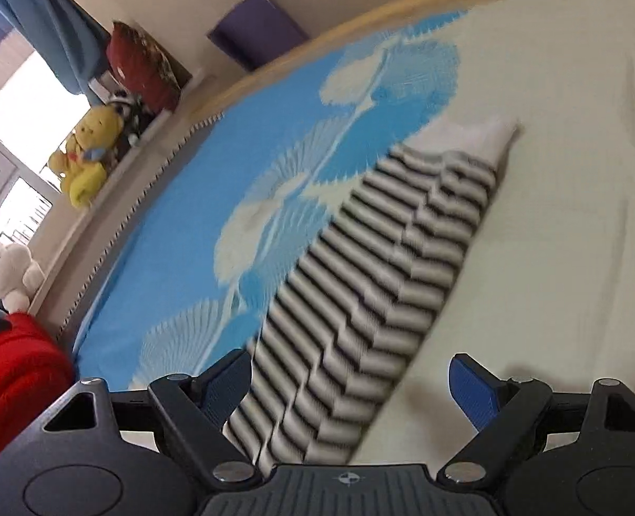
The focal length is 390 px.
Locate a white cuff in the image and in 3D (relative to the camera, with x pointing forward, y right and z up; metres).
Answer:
(480,131), at (0.295, 0.134, 0.107)

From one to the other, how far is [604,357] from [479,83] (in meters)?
0.296

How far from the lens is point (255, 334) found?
344 millimetres

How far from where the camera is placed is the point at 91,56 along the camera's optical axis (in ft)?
4.758

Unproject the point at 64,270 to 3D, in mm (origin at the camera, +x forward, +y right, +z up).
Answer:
(1112, -848, -36)

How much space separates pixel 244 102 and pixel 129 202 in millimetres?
554

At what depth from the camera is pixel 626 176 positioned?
0.185 metres

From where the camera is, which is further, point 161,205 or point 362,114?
point 161,205

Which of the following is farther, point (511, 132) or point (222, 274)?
point (222, 274)

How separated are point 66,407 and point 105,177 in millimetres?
1355

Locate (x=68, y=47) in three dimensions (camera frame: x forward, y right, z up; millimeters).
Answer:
(1376, -1199, 992)

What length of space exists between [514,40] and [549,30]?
1.69 inches

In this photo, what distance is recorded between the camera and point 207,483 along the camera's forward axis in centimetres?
5.5

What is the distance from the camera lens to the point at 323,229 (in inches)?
13.87

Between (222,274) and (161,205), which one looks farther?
(161,205)

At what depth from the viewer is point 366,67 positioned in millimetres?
564

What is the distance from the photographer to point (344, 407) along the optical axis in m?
0.230

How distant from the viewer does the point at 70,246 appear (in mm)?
1118
